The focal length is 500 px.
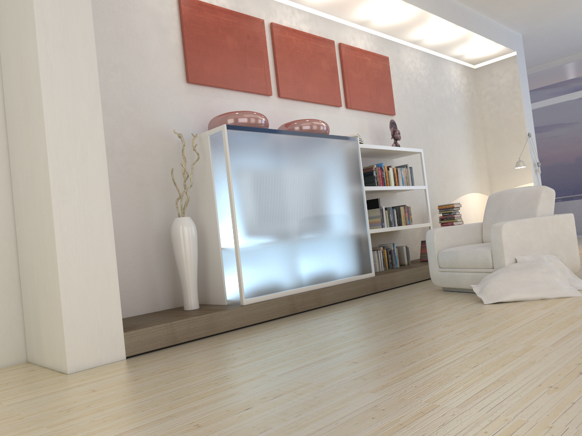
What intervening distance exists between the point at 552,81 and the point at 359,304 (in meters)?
9.58

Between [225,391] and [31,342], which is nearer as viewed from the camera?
[225,391]

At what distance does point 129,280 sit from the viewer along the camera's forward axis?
12.9ft

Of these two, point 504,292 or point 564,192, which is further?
point 564,192

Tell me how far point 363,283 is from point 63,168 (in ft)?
9.46

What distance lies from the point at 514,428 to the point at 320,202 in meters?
3.18

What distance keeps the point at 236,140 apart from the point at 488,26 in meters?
5.39

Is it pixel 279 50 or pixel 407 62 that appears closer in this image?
pixel 279 50

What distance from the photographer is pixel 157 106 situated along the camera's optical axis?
168 inches

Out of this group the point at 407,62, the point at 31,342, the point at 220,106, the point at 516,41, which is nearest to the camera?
the point at 31,342

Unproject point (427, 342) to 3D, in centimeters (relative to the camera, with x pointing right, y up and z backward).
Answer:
(72, -66, -267)

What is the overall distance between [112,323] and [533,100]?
46.8 feet

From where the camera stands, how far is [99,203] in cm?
310

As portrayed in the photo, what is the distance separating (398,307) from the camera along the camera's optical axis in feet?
12.9

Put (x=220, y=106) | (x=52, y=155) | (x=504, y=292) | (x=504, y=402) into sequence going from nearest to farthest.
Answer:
(x=504, y=402) → (x=52, y=155) → (x=504, y=292) → (x=220, y=106)

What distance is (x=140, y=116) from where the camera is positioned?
4137 millimetres

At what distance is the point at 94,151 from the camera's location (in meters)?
3.11

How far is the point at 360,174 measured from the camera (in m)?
5.00

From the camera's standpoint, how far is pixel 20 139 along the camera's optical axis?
3.24 metres

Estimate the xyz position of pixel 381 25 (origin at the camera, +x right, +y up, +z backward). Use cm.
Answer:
(117, 249, -652)

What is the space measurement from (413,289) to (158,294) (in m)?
2.43

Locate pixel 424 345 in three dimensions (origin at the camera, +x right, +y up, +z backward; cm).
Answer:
(69, -66, -261)

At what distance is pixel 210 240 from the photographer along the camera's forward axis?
4077 millimetres
